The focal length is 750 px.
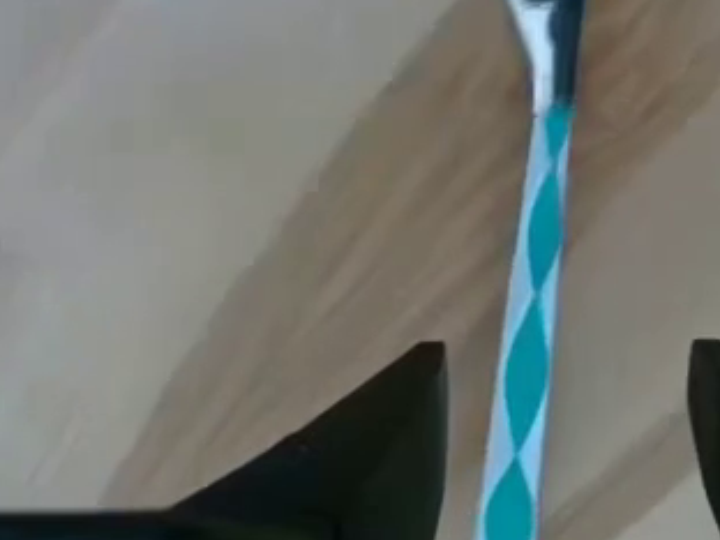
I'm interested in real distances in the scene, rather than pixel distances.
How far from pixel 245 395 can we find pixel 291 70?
0.070 m

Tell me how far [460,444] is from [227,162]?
3.10 inches

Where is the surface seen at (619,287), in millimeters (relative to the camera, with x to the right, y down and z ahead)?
(55, 4, 151)

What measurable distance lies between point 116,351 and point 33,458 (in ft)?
0.109

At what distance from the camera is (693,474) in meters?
0.168

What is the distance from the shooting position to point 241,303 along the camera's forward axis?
160 mm

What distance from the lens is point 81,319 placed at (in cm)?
16.4

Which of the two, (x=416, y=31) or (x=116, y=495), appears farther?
(x=116, y=495)

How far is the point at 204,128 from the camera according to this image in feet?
0.481

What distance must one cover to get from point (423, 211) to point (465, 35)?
0.114ft

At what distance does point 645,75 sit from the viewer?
13.4 cm

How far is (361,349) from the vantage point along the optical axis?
162 millimetres

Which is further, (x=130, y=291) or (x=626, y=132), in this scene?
(x=130, y=291)

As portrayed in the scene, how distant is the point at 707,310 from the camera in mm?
151

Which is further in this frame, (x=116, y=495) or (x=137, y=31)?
(x=116, y=495)

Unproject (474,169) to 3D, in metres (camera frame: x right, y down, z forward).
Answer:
(0.023, -0.020, 0.144)

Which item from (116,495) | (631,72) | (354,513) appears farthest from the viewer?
(116,495)

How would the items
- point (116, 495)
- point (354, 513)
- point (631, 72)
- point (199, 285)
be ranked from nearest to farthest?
point (354, 513)
point (631, 72)
point (199, 285)
point (116, 495)

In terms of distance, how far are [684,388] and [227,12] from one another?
122mm

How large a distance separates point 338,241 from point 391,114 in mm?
28

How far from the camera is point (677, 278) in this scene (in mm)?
149

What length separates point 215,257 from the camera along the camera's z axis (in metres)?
0.157

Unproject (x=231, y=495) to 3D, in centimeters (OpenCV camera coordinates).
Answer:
(-1.0, 1.9, 6.7)
